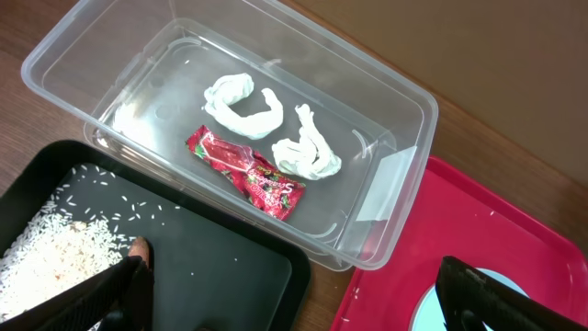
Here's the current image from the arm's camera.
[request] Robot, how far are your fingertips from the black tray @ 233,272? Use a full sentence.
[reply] The black tray @ 233,272 lies roughly 233 millimetres from the fingertips.
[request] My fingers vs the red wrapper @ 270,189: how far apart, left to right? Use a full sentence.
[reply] I need to move sideways to line up with the red wrapper @ 270,189, and the move is 25 millimetres to the left.
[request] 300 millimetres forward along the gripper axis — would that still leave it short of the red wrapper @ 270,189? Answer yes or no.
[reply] No.
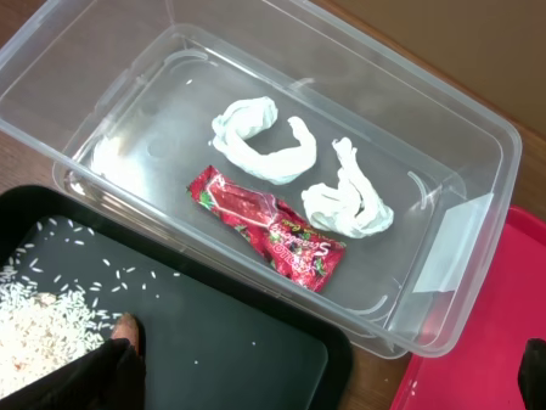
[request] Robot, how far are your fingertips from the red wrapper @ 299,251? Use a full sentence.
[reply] The red wrapper @ 299,251 lies roughly 228 millimetres from the fingertips.
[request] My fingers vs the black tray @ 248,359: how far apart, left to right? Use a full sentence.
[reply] I need to move sideways to line up with the black tray @ 248,359, and the move is 64 millimetres to the left.
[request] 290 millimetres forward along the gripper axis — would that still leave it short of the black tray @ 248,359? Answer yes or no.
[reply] No.
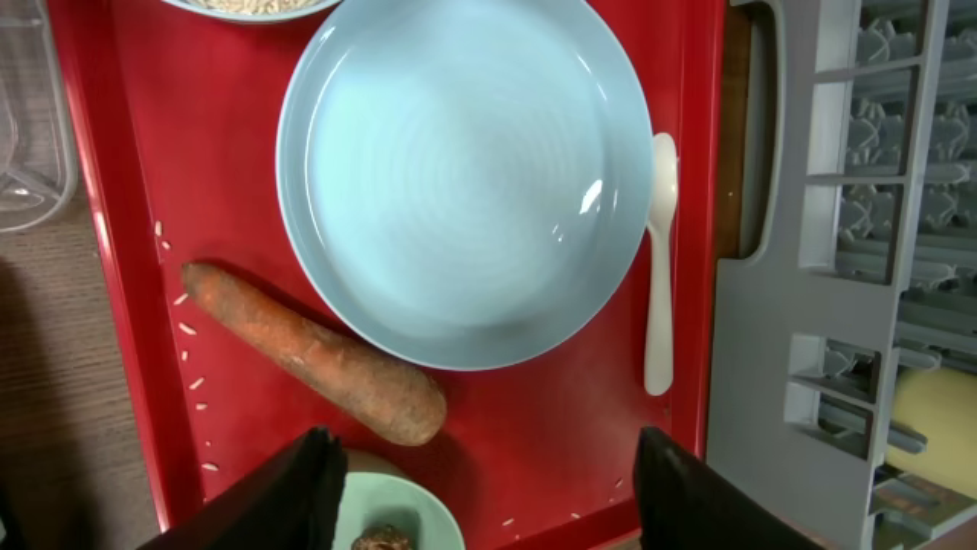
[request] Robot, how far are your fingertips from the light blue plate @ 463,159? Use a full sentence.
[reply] The light blue plate @ 463,159 lies roughly 170 millimetres from the fingertips.
